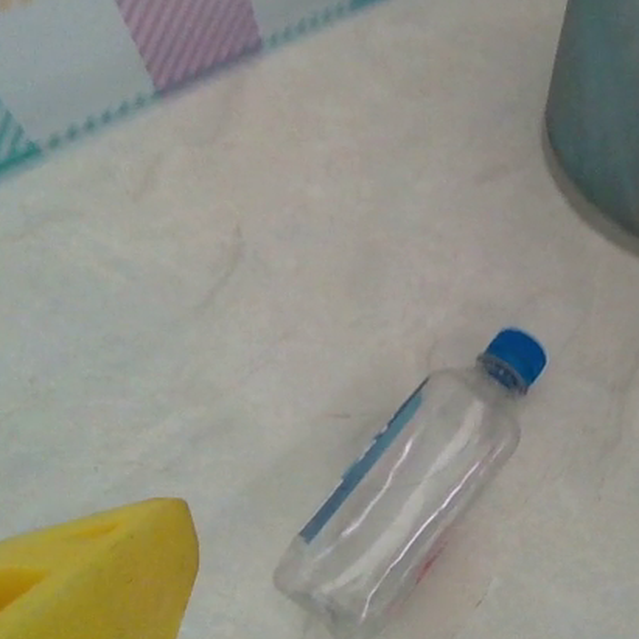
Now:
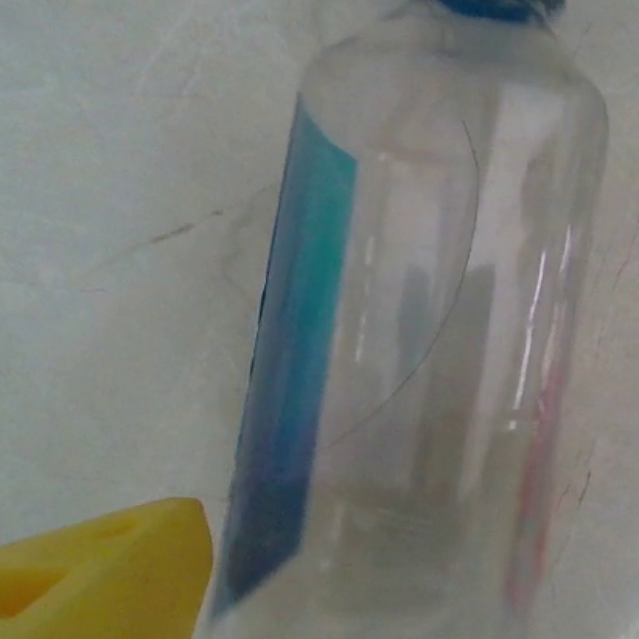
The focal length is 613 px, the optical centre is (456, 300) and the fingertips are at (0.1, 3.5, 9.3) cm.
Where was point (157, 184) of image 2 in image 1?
[343, 395]
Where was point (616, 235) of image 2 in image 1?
[529, 481]
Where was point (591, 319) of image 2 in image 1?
[508, 517]
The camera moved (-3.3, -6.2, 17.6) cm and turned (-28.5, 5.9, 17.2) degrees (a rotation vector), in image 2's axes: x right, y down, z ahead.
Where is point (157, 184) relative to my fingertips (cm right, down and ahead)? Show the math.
Match in image 1: (343, 395)
Lens distortion: small
With the camera's turn undone = (343, 395) rotated by (28.5, -5.9, -17.2) degrees = (258, 126)
Parallax in x = 258 - 157 = 101 px
Pixels from centre = 258 - 456 = -198 px
Depth = (focal length * move right - pixels from centre * move ahead) / parallax = (613 * (-3.3) - (-198) * 17.6) / 101 = (-2022.9 - (-3484.8)) / 101 = 1461.9 / 101 = 14.5 cm
Right of the camera = (x - centre x) * depth / focal length = (157 - 456) * 14.5 / 613 = -7.1 cm
Down from the camera = (y - centre y) * depth / focal length = (184 - 300) * 14.5 / 613 = -2.7 cm
From the fingertips = (right, down, depth) - fingertips = (-7.1, -2.7, 14.5) - (0.1, 3.5, 9.3) = (-7.2, -6.2, 5.2) cm
Between the fingers? no
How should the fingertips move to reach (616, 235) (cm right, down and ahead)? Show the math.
Match in image 1: (529, 481)
Lens distortion: small
With the camera's turn undone = (529, 481) rotated by (28.5, -5.9, -17.2) degrees = (468, 154)
Parallax in x = 468 - 616 = -148 px
Pixels from centre = 468 - 456 = 12 px
Depth = (focal length * move right - pixels from centre * move ahead) / parallax = (613 * (-3.3) - 12 * 17.6) / (-148) = (-2022.9 - 211.2) / (-148) = -2234.1 / (-148) = 15.1 cm
Right of the camera = (x - centre x) * depth / focal length = (616 - 456) * 15.1 / 613 = 3.9 cm
Down from the camera = (y - centre y) * depth / focal length = (235 - 300) * 15.1 / 613 = -1.6 cm
From the fingertips = (right, down, depth) - fingertips = (3.9, -1.6, 15.1) - (0.1, 3.5, 9.3) = (3.8, -5.1, 5.8) cm
Between the fingers? no
